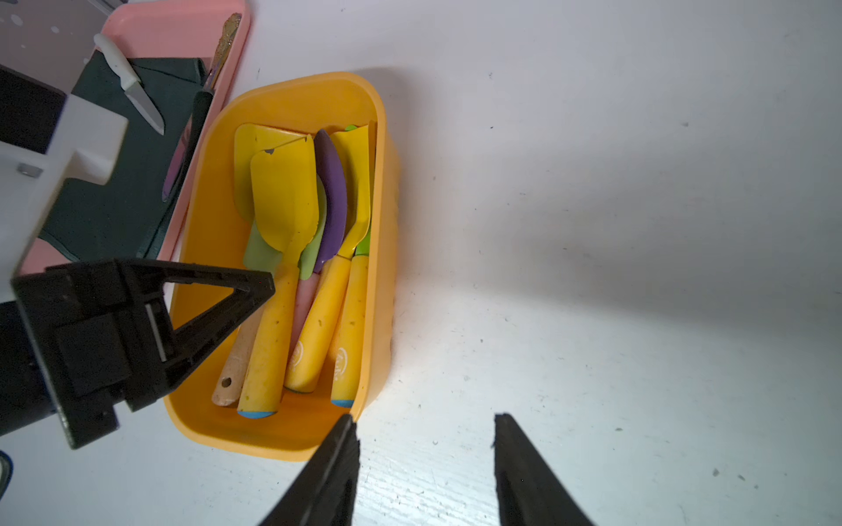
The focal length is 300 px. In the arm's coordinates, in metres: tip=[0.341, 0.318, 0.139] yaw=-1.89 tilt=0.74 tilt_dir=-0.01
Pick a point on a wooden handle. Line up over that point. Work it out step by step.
Wooden handle: at (235, 364)
Going straight down, the gripper lands at: (468, 379)
Error right in the picture ≈ -0.169 m
Error up in the picture ≈ 0.006 m
Picture right, in the arm's axes = (cos(yaw), sin(yaw)) = (cos(-1.89), sin(-1.89)) = (-0.314, -0.949)
Picture up, in the arm's axes = (-sin(yaw), cos(yaw)) = (0.949, -0.314)
Move = error right · picture right + error up · picture up = -0.169 · (-0.314, -0.949) + 0.006 · (0.949, -0.314) = (0.059, 0.158) m
Target = tip + move = (0.341, 0.318) + (0.059, 0.158) = (0.400, 0.476) m
Length of the move = √(0.059² + 0.158²) = 0.169 m
Lined up to begin with (within 0.02 m)? 0.169 ≥ 0.02, so no
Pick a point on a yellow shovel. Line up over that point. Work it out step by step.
Yellow shovel: at (283, 196)
Going straight down, the gripper lands at: (468, 379)
Error right in the picture ≈ -0.140 m
Error up in the picture ≈ 0.130 m
Picture right, in the arm's axes = (cos(yaw), sin(yaw)) = (cos(-1.89), sin(-1.89)) = (-0.314, -0.949)
Picture up, in the arm's axes = (-sin(yaw), cos(yaw)) = (0.949, -0.314)
Move = error right · picture right + error up · picture up = -0.140 · (-0.314, -0.949) + 0.130 · (0.949, -0.314) = (0.167, 0.092) m
Target = tip + move = (0.341, 0.318) + (0.167, 0.092) = (0.508, 0.410) m
Length of the move = √(0.167² + 0.092²) = 0.191 m
Lined up to begin with (within 0.02 m)? 0.191 ≥ 0.02, so no
